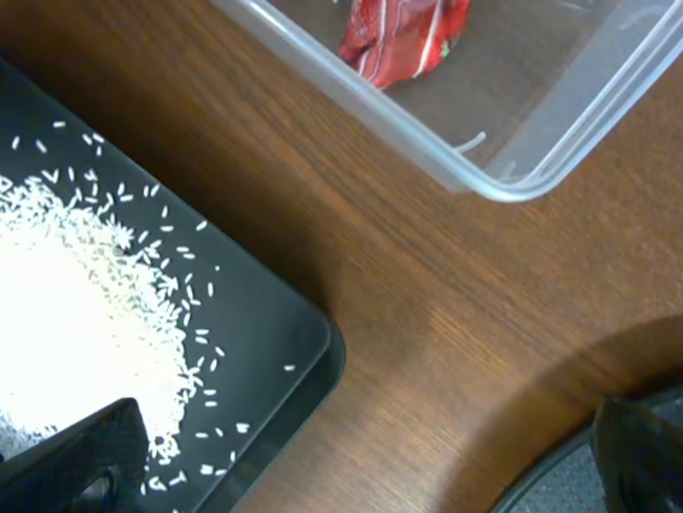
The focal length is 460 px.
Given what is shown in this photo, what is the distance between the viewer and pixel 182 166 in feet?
0.824

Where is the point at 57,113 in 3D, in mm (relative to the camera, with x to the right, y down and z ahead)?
(-145, -74, 246)

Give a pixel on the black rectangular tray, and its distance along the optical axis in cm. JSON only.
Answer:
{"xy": [258, 314], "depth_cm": 24.6}

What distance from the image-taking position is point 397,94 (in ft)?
0.797

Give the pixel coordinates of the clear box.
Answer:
(585, 116)

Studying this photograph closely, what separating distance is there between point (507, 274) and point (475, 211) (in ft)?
0.124

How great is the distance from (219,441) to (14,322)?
124mm

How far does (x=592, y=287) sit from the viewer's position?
0.792 feet

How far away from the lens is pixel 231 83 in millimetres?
248

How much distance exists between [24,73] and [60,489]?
0.843 ft

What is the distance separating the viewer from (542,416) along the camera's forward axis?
0.246 m

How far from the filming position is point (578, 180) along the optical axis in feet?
0.786

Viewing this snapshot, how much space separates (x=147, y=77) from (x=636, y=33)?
261mm

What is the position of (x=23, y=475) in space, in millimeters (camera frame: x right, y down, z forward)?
(-44, 31, 67)

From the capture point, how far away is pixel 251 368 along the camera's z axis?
0.248 metres

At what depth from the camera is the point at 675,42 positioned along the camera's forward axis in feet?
0.456
